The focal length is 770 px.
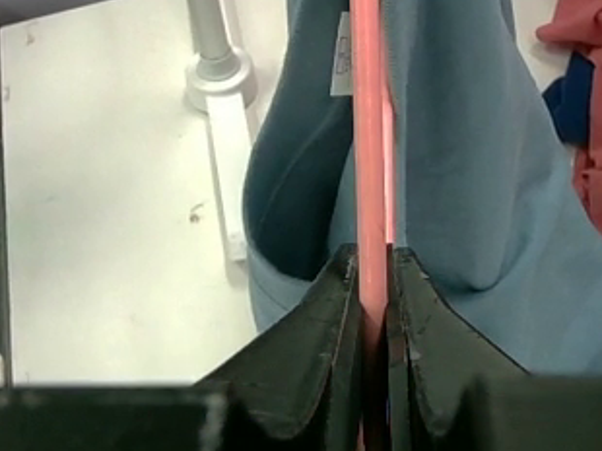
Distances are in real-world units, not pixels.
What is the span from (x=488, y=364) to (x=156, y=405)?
5.7cm

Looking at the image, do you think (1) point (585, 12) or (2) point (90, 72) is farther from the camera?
(2) point (90, 72)

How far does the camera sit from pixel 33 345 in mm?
543

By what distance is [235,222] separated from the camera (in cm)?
55.4

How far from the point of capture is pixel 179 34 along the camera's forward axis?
2.312 feet

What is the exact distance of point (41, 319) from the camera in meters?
0.553

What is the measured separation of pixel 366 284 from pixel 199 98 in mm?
536

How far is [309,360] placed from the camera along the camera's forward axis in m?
0.092

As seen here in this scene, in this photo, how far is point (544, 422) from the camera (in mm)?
36

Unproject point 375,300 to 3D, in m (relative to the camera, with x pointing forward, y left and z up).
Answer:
(0.115, -0.011, -0.011)

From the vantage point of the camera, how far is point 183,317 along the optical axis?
539mm

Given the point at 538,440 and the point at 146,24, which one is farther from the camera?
the point at 146,24

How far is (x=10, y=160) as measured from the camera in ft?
2.104

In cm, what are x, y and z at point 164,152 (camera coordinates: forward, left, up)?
(62.6, 10.9, 5.9)

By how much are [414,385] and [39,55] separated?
695mm

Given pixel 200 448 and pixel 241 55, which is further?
pixel 241 55

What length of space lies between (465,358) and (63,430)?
6.3 cm

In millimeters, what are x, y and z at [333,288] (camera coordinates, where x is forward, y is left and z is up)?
(120, -5, -10)

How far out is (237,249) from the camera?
0.542m

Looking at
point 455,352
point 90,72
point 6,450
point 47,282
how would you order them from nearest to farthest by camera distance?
point 6,450
point 455,352
point 47,282
point 90,72

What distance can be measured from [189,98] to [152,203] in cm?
10.6

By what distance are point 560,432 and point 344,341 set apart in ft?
0.225

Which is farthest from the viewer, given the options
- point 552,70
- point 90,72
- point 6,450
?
point 90,72
